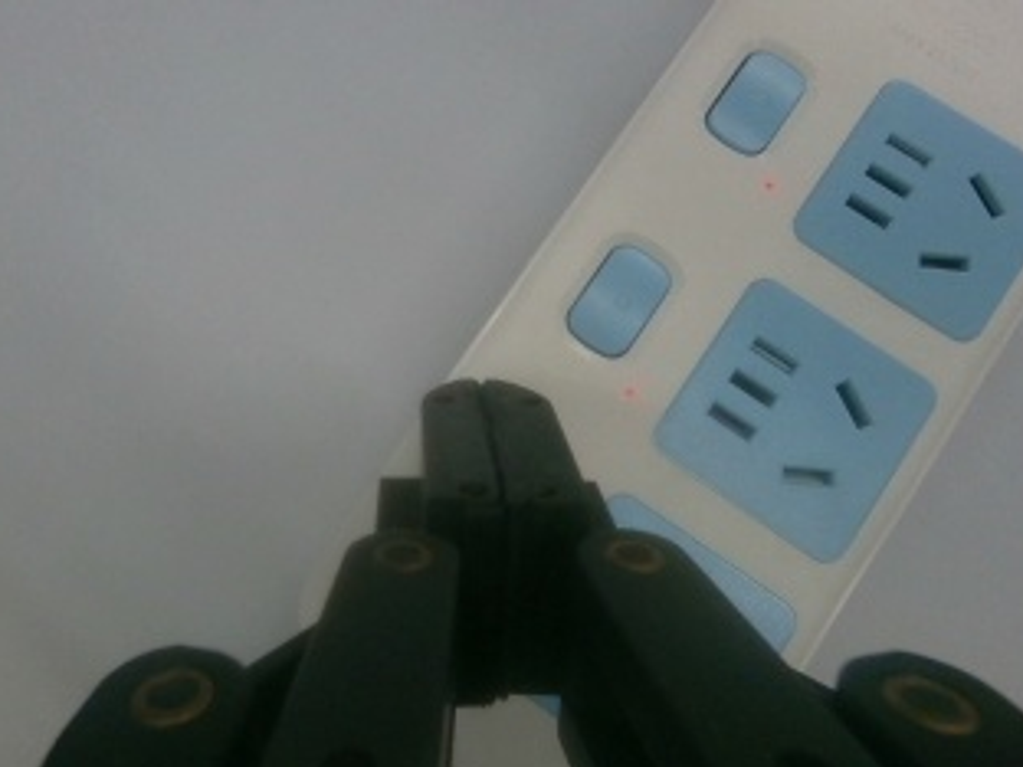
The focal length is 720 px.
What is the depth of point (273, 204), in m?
0.15
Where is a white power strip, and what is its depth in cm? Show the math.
Pixel: (795, 417)
Edges: (638, 114), (991, 363)
Size in the image = √((991 - 638)² + (363 - 114)²) = 432 px
True size ≈ 7.1 cm
Depth = focal length × true size / size in the image = 720 × 7.1 / 432 = 11.8 cm
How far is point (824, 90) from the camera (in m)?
0.12
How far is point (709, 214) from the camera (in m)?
0.12
